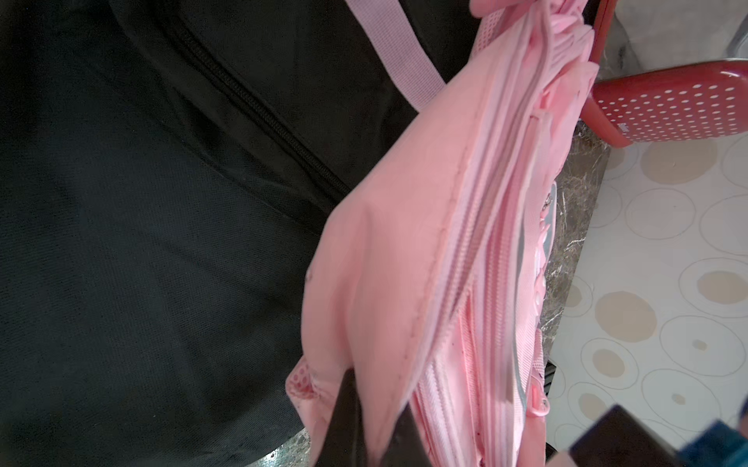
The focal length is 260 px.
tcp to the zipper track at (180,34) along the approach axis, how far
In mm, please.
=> I'd say 86 mm.
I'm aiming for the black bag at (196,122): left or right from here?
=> Confirmed: left.
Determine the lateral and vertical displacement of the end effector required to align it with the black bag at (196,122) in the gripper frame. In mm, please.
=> To line the gripper up with the black bag at (196,122) in its own frame, it should move 93 mm to the left and 74 mm up.
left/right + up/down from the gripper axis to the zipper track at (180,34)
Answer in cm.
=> Move the gripper 8.9 cm to the left and 11.0 cm up.
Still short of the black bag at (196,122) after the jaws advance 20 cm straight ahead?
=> No
